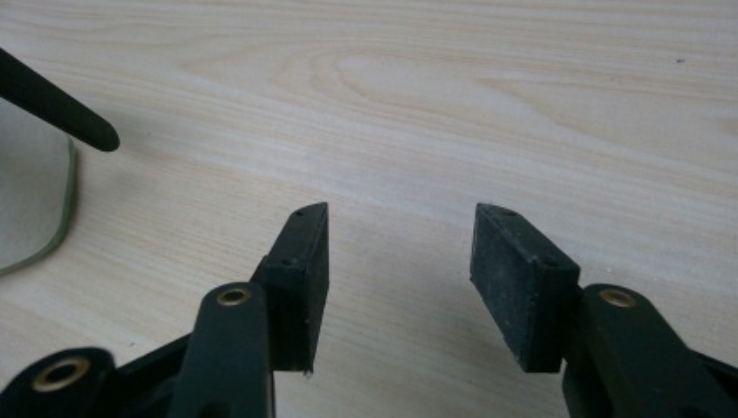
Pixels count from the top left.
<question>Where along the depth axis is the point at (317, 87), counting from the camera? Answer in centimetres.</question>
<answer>17.8</answer>
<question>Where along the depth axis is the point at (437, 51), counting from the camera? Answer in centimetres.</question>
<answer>17.4</answer>
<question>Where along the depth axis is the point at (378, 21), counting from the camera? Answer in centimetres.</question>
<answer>19.2</answer>
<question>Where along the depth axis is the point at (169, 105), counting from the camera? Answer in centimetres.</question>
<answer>19.1</answer>
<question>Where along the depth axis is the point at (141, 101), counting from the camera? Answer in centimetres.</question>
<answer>19.7</answer>
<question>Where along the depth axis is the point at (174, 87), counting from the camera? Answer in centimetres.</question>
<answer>19.6</answer>
